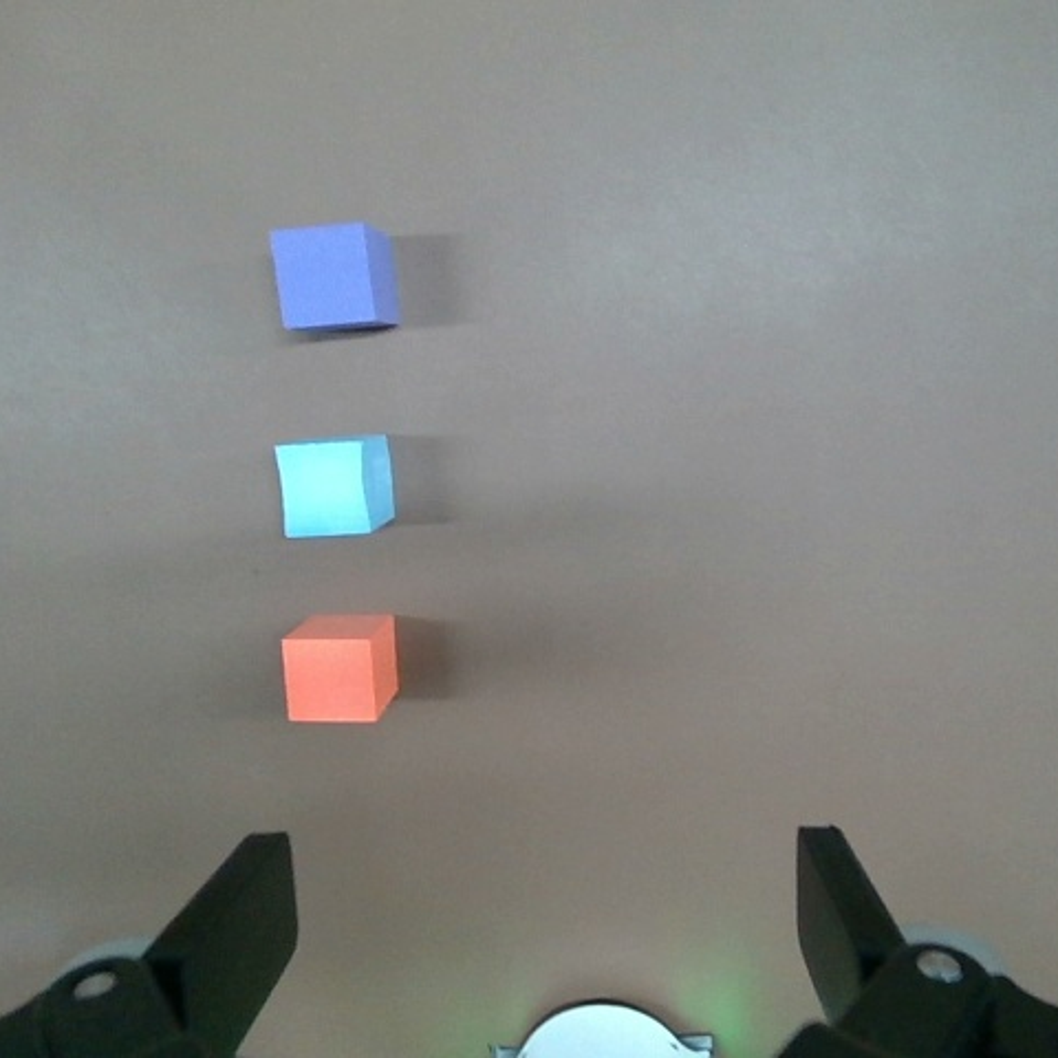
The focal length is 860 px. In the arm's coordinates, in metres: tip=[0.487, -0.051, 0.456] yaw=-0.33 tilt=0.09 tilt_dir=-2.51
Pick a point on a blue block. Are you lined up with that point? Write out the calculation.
Blue block: at (333, 488)
Where the gripper would land: (614, 494)
Offset right in the image ~ -0.180 m
Offset up in the image ~ 0.016 m
Image right, in the arm's axes = (cos(yaw), sin(yaw)) = (cos(-0.33), sin(-0.33)) = (0.946, -0.324)
Image up, in the arm's axes = (-sin(yaw), cos(yaw)) = (0.324, 0.946)
Move = offset right * image right + offset up * image up = -0.180 * (0.946, -0.324) + 0.016 * (0.324, 0.946) = (-0.165, 0.073) m
Goal = tip + move = (0.487, -0.051) + (-0.165, 0.073) = (0.322, 0.022) m
Length of the move = sqrt((-0.165)**2 + 0.073**2) = 0.180 m
Lined up (within 0.02 m)? 0.180 >= 0.02, so no
